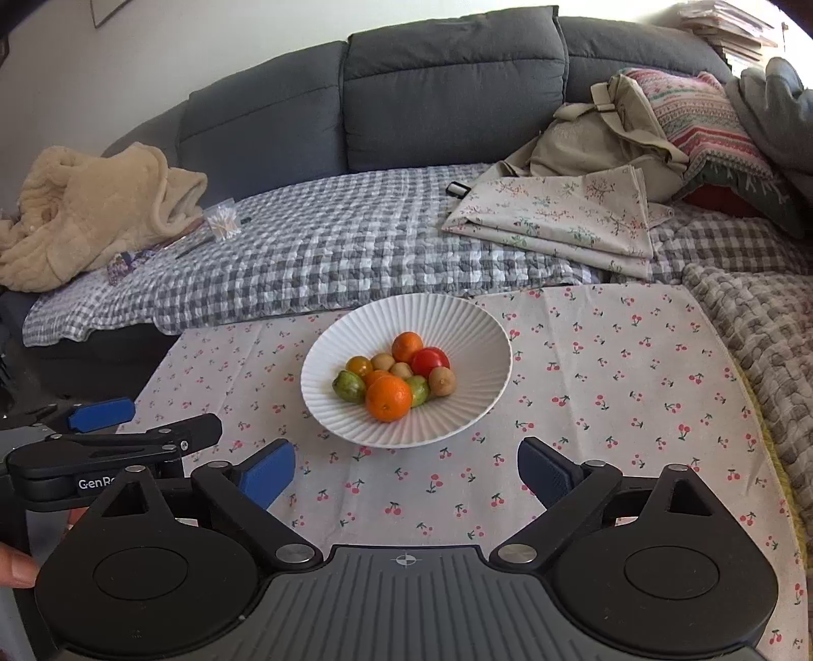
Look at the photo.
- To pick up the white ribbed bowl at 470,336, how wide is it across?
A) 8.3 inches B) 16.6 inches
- A) 8.3 inches
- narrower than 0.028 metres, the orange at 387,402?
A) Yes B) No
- B) No
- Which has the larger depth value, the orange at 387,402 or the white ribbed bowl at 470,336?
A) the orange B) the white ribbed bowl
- B) the white ribbed bowl
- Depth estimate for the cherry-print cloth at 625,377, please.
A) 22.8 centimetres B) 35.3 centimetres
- B) 35.3 centimetres
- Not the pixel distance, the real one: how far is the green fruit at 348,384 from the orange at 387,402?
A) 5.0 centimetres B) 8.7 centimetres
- A) 5.0 centimetres
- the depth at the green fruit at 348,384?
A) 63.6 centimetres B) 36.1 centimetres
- B) 36.1 centimetres
